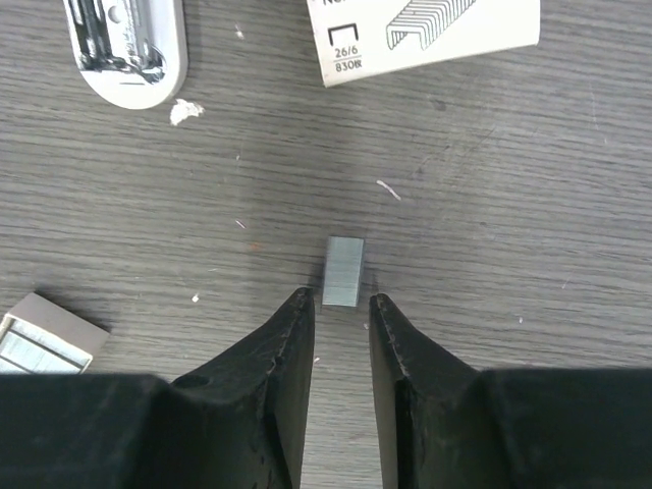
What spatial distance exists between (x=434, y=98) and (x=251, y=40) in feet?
0.176

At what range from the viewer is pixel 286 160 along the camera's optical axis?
13.5 centimetres

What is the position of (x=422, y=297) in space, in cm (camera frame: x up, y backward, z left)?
(-1.9, -15.3, -3.4)

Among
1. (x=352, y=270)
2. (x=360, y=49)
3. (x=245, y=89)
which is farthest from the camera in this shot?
(x=352, y=270)

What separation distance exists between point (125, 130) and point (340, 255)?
7.5 centimetres

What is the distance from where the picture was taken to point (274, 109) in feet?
0.422

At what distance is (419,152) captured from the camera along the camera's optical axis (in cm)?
13.2

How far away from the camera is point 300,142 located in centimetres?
13.2

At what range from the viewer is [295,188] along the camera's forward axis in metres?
0.138

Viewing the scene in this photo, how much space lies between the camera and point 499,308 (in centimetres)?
15.4

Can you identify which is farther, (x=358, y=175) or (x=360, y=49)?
(x=358, y=175)

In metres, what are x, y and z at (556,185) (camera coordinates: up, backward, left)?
(0.019, -0.135, -0.073)

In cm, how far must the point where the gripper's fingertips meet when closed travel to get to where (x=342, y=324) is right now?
1.3

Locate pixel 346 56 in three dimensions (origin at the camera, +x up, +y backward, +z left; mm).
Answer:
(45, -107, -5)

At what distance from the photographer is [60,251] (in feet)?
0.488

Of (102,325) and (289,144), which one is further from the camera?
(102,325)

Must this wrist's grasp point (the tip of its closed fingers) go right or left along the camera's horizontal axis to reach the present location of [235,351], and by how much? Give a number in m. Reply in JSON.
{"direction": "left", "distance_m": 0.024}

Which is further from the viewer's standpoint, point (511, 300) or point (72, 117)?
point (511, 300)

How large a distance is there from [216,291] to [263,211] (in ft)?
0.113

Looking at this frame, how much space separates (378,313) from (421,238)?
0.120 feet

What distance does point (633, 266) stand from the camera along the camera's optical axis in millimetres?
146

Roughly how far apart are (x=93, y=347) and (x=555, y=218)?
16.1 cm

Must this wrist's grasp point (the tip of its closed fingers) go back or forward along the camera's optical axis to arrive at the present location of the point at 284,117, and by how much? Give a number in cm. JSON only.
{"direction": "back", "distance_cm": 2.0}

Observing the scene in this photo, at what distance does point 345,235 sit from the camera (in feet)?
0.473

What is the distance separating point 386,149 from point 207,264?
0.229 feet

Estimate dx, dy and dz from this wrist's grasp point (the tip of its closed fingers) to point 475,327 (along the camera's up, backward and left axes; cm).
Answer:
(-1.0, -0.8, -4.9)

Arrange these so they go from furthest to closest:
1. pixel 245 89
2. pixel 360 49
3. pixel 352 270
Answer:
pixel 352 270 > pixel 245 89 > pixel 360 49
